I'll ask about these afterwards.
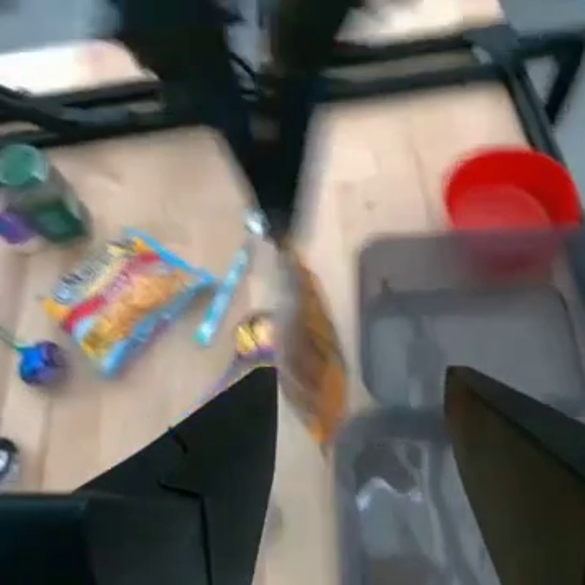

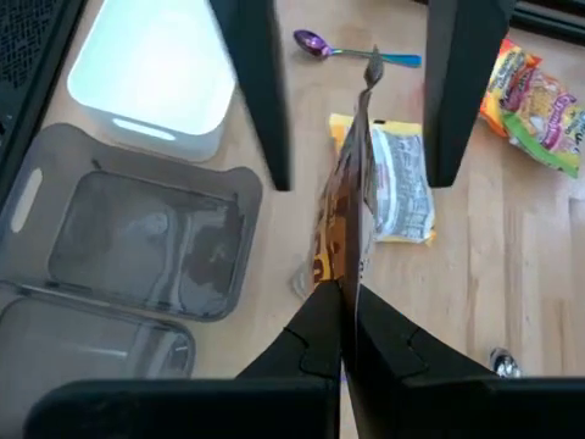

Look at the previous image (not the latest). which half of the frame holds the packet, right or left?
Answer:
Left
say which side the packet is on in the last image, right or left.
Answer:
Right
